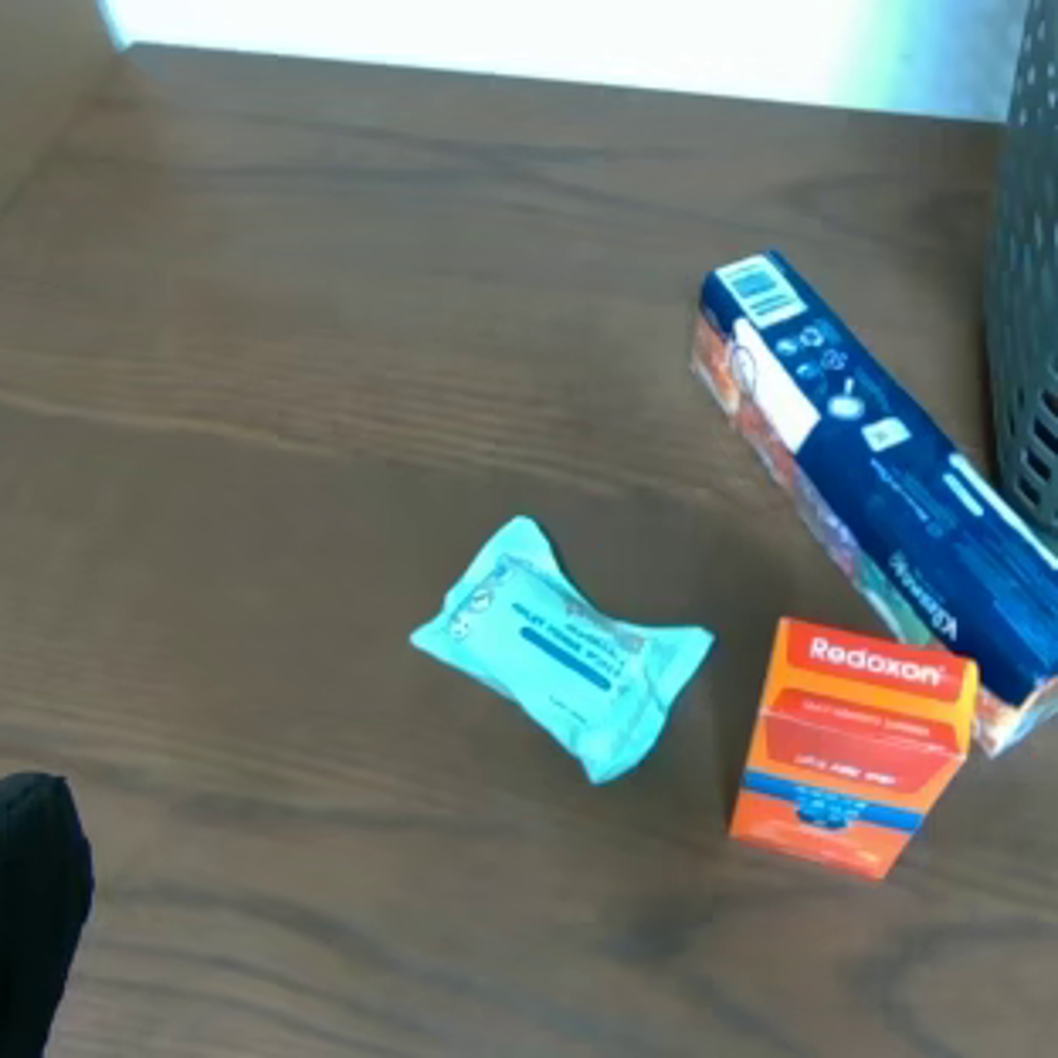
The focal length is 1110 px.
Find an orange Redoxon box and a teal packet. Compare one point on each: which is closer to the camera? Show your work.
Orange Redoxon box: pixel (863, 730), depth ≈ 36.5 cm
Teal packet: pixel (591, 669), depth ≈ 48.7 cm
Depths: 36.5 < 48.7
Closer to the camera: orange Redoxon box
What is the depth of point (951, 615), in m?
0.472
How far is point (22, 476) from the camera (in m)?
0.604
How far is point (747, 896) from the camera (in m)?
0.466
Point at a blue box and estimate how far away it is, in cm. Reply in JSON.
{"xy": [968, 588], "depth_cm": 47.0}
